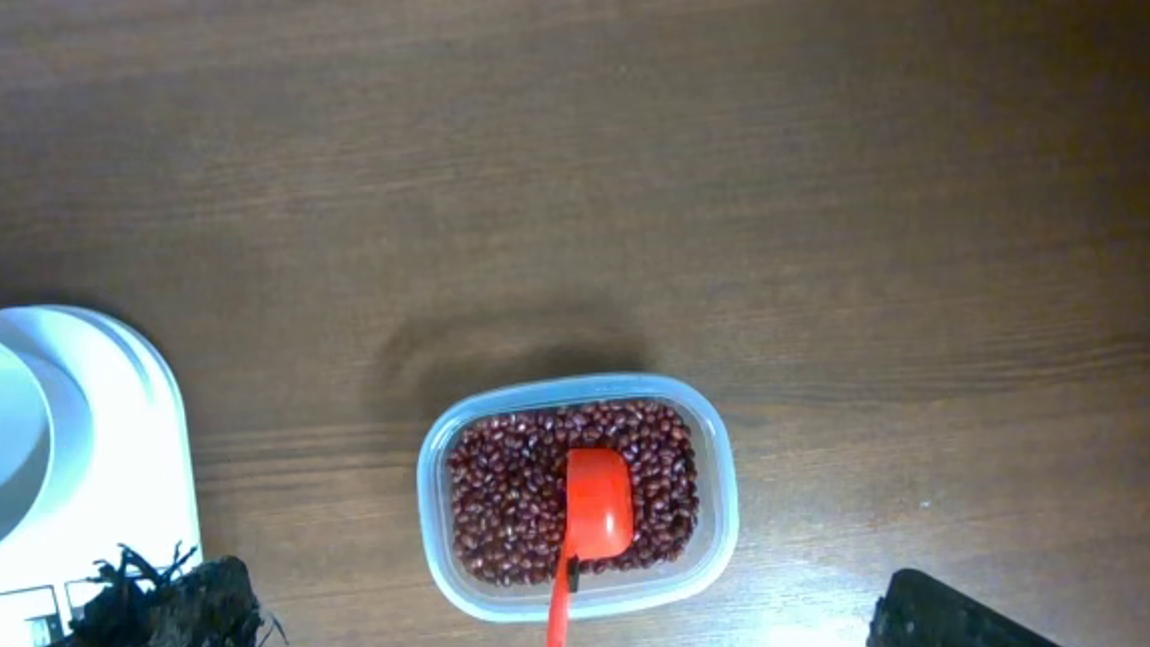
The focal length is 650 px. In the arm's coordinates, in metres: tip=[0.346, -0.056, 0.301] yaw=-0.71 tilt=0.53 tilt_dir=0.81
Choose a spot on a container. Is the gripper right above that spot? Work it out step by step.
Container: pixel (622, 591)
Going straight down, the gripper lands at: (560, 472)
Offset right in the picture ≈ 0.032 m
Offset up in the picture ≈ -0.058 m
Picture right, in the arm's axes = (cos(yaw), sin(yaw)) = (cos(-0.71), sin(-0.71)) = (0.758, -0.652)
Picture up, in the arm's axes = (-sin(yaw), cos(yaw)) = (0.652, 0.758)
Move = offset right × picture right + offset up × picture up = 0.032 × (0.758, -0.652) + (-0.058) × (0.652, 0.758) = (-0.014, -0.065) m
Target = tip + move = (0.346, -0.056) + (-0.014, -0.065) = (0.332, -0.121) m
Distance to move = √((-0.014)² + (-0.065)²) = 0.066 m
Lined up (within 0.02 m)? 0.066 ≥ 0.02, so no
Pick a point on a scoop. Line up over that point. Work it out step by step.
Scoop: pixel (600, 481)
Going straight down, the gripper lands at: (560, 472)
Offset right in the picture ≈ 0.020 m
Offset up in the picture ≈ -0.003 m
Picture right, in the arm's axes = (cos(yaw), sin(yaw)) = (cos(-0.71), sin(-0.71)) = (0.758, -0.652)
Picture up, in the arm's axes = (-sin(yaw), cos(yaw)) = (0.652, 0.758)
Move = offset right × picture right + offset up × picture up = 0.020 × (0.758, -0.652) + (-0.003) × (0.652, 0.758) = (0.013, -0.015) m
Target = tip + move = (0.346, -0.056) + (0.013, -0.015) = (0.359, -0.071) m
Distance to move = √(0.013² + (-0.015)²) = 0.01985 m
Lined up to begin with (within 0.02 m)? 0.01985 < 0.02, so yes
